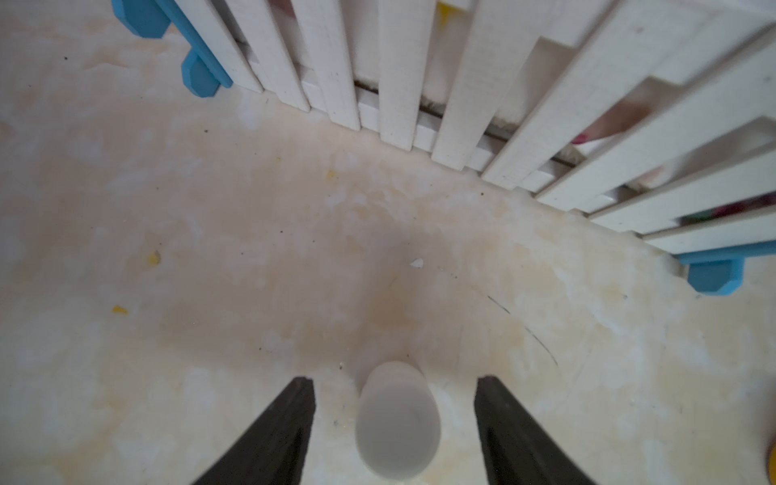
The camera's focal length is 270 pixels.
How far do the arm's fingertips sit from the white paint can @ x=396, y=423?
2.0 cm
